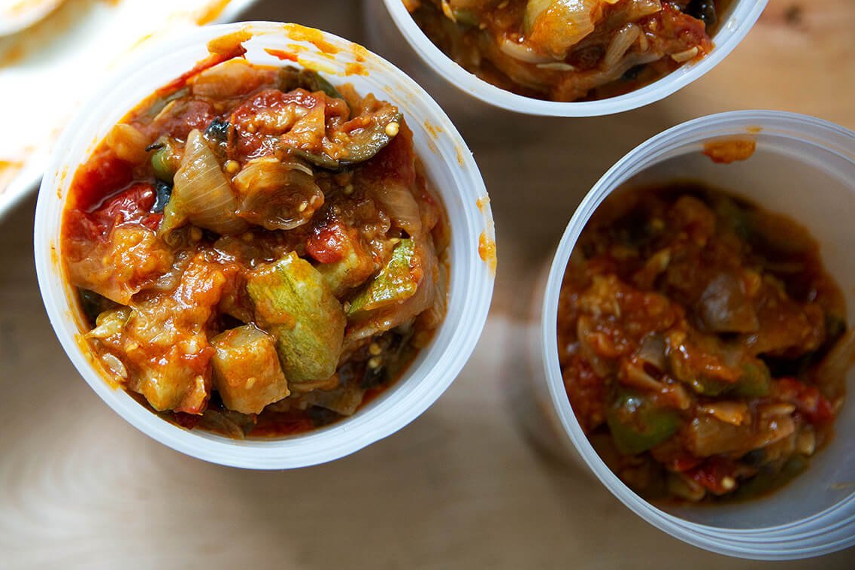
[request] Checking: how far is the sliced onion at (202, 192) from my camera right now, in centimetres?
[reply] Roughly 27.6 cm.
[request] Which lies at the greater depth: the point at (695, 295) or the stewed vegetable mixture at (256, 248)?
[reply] The point at (695, 295), it's more distant.
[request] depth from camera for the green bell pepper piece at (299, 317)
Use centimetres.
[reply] It's roughly 27.2 cm from the lens.
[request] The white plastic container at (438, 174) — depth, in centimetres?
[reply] Its depth is about 31.0 cm.
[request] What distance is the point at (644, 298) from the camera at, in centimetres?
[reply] I'd say 33.3 cm.
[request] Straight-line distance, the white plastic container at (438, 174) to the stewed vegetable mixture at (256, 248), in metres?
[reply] Around 0.059 m.
